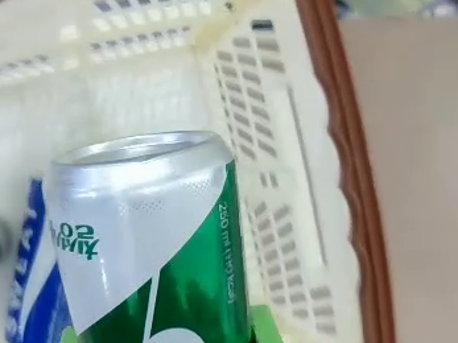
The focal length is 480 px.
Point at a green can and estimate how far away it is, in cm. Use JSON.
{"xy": [141, 207], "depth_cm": 10.5}
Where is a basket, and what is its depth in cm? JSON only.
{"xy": [235, 53], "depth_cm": 31.5}
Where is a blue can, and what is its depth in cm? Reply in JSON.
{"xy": [38, 313], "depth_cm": 34.1}
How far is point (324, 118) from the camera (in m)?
0.222
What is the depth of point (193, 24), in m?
0.324
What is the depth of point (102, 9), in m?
0.247
